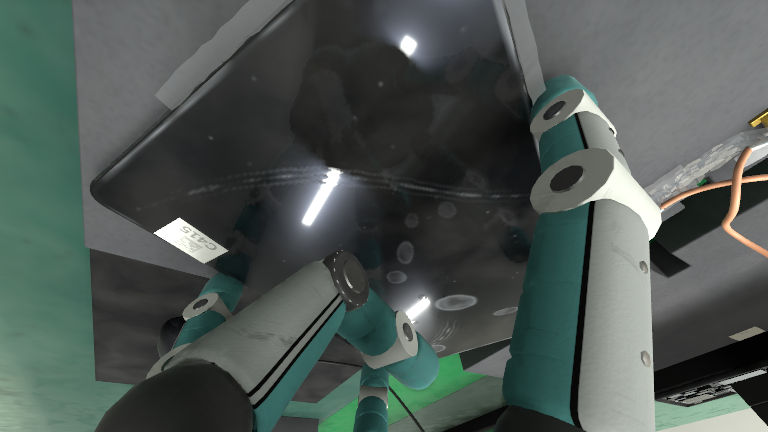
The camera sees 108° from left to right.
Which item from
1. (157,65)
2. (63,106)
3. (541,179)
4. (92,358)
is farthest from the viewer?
(92,358)

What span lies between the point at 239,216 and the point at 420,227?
8.2 centimetres

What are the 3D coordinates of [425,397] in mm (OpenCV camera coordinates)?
(62, 273, 423)

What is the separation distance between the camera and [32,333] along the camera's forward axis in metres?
0.237

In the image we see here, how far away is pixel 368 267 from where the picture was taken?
0.152 meters

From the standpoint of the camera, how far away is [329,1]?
7.5cm

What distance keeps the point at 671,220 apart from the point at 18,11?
340 millimetres

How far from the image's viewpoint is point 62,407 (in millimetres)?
349

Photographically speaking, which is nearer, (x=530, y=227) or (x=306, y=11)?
(x=306, y=11)

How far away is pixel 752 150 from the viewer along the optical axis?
12.4cm

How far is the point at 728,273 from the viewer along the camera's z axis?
7.86 inches

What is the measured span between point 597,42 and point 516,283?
4.87 inches

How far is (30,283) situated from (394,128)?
279mm

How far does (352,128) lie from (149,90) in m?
0.070

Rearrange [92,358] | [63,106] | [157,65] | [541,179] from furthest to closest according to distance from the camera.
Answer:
[92,358] → [63,106] → [157,65] → [541,179]

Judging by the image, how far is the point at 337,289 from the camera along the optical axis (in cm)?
7.6

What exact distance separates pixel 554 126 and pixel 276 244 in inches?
4.79

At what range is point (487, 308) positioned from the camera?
0.187m

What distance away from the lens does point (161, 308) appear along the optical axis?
8.70 inches

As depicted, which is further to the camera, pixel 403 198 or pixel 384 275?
pixel 384 275

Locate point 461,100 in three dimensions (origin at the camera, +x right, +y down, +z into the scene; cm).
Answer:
(2.6, -3.9, 9.4)

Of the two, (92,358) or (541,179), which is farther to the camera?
(92,358)

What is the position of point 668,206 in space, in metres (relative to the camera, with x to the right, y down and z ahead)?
(0.152, -0.005, 0.150)
